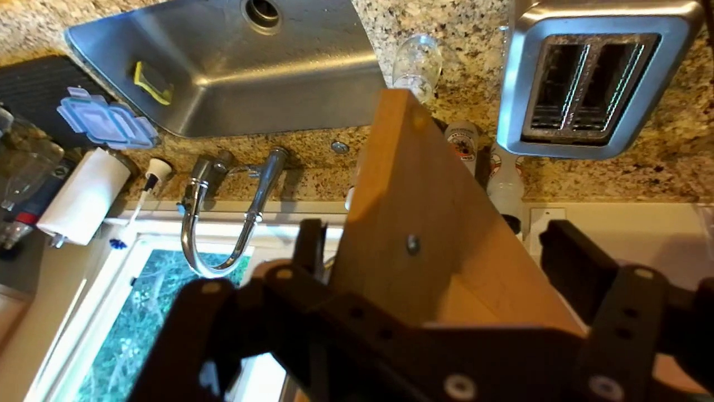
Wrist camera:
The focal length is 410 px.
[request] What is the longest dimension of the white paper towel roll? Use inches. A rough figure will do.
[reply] 12 inches
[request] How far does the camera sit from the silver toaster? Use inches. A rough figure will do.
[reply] 20 inches
